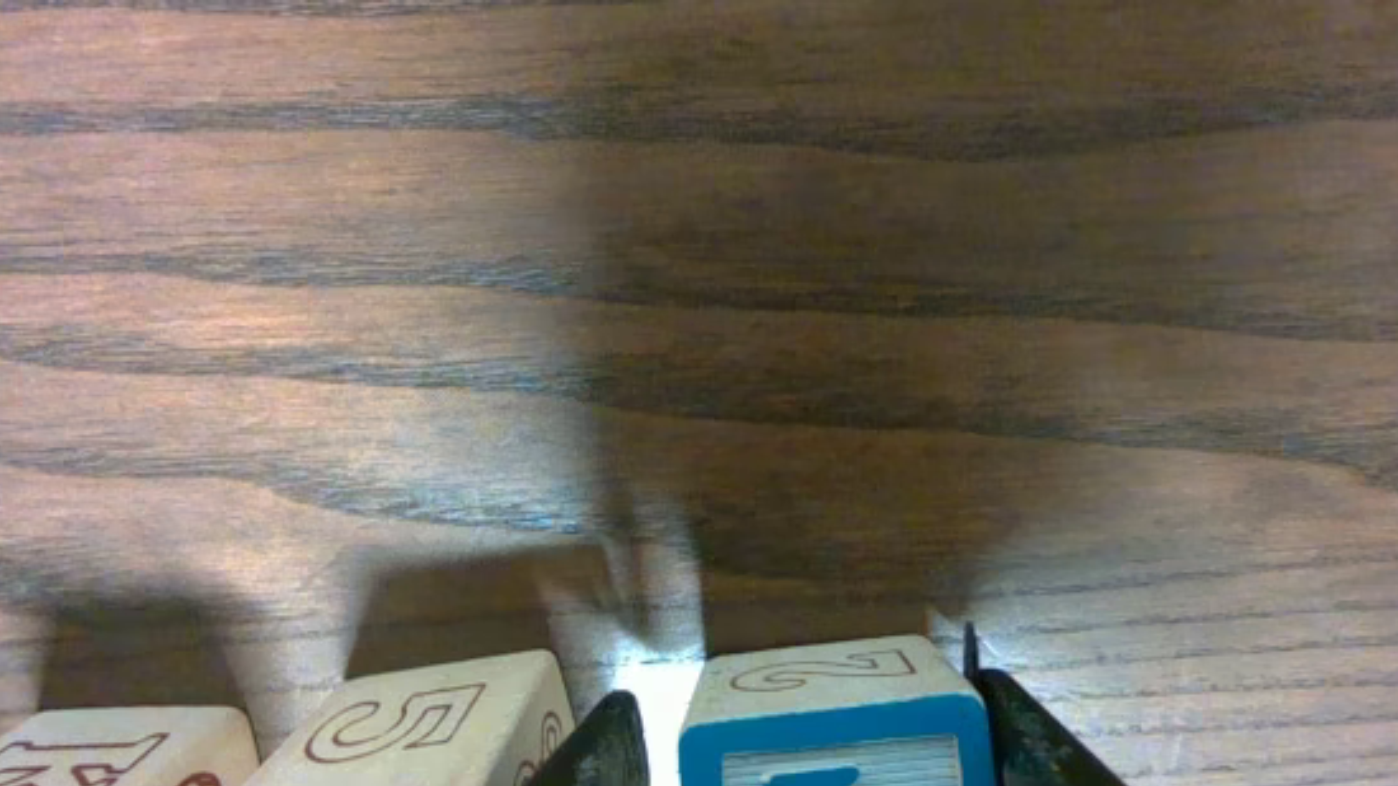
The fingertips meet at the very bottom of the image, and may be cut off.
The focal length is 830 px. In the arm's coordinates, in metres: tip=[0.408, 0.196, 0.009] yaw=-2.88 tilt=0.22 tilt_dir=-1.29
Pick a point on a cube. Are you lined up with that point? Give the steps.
Cube: at (832, 751)
Where the gripper would land: (785, 756)
Gap right in the picture ≈ 0.004 m
Gap up in the picture ≈ 0.008 m
Picture right, in the arm's axes = (cos(yaw), sin(yaw)) = (cos(-2.88), sin(-2.88)) = (-0.966, -0.259)
Picture up, in the arm's axes = (-sin(yaw), cos(yaw)) = (0.259, -0.966)
Move = gap right × picture right + gap up × picture up = 0.004 × (-0.966, -0.259) + 0.008 × (0.259, -0.966) = (-0.002, -0.009) m
New position = tip + move = (0.408, 0.196) + (-0.002, -0.009) = (0.406, 0.187) m
Length of the move = √((-0.002)² + (-0.009)²) = 0.009 m
Lined up (within 0.02 m)? 0.009 < 0.02, so yes
